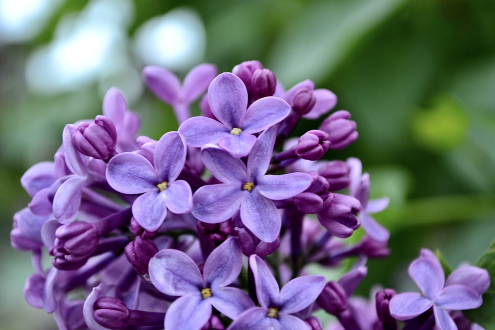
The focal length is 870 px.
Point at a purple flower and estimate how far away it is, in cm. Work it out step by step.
Location: (246, 189)
Edge pixels: (195, 193), (310, 184)
Apparent size = √((310 - 195)² + (193 - 184)²) = 115 px
Real size ≈ 1.8 cm
Depth = focal length · real size / apparent size = 870 · 1.8 / 115 = 13.6 cm
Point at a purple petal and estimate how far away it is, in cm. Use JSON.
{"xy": [228, 99], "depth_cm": 14.0}
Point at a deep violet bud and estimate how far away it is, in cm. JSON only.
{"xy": [96, 138], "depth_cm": 13.9}
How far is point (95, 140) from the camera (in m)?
0.139
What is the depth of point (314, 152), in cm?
14.0
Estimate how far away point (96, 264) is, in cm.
15.4
